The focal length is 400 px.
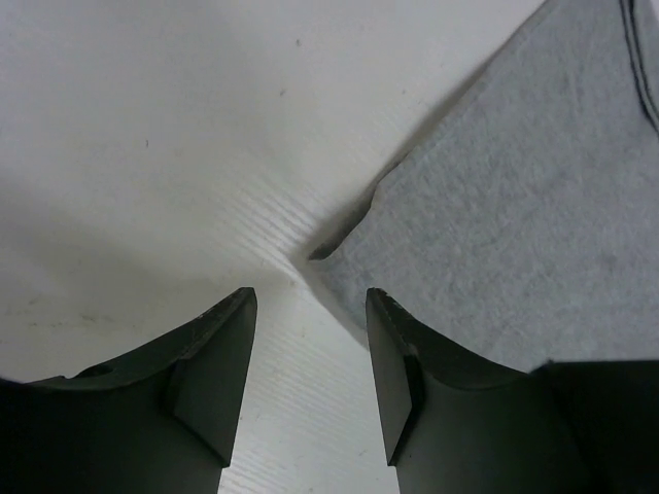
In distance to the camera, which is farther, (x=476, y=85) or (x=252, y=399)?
(x=476, y=85)

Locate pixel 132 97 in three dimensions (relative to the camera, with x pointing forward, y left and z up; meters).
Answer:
(0.155, 0.074, 0.061)

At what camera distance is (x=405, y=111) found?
8.14 inches

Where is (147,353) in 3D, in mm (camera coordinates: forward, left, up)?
(86, 37, -22)

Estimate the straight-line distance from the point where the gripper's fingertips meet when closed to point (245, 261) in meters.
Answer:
0.043

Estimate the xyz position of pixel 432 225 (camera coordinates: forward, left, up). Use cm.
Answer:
(21.9, -6.1, 1.5)

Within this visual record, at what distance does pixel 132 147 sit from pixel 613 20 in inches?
12.43

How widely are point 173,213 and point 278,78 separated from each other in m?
0.076

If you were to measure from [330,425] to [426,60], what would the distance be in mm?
196

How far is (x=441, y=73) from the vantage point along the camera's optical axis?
0.214 meters

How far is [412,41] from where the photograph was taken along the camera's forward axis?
0.675 feet

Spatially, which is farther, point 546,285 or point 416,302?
point 546,285

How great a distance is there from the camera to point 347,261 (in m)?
0.199

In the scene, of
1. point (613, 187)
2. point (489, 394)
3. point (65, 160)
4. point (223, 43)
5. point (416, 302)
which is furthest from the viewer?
point (613, 187)

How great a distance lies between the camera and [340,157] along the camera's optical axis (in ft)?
0.636

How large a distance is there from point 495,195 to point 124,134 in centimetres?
19.8

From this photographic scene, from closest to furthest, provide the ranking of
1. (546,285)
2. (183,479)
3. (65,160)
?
(183,479)
(65,160)
(546,285)

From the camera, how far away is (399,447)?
88 mm

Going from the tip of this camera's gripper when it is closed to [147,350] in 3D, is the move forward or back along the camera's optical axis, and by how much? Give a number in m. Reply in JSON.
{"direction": "back", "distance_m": 0.061}

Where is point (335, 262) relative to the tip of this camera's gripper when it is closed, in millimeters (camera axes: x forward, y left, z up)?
(47, -11, 12)

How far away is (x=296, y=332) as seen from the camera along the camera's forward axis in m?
0.190

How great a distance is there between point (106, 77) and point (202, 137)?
4.0 cm

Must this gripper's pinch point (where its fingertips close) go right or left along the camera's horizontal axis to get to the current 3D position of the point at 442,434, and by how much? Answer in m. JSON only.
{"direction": "right", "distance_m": 0.021}

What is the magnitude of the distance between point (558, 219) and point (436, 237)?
10.1 centimetres

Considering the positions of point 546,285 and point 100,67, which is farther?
point 546,285

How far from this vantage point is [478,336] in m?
0.238

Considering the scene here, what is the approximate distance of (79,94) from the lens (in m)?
0.148
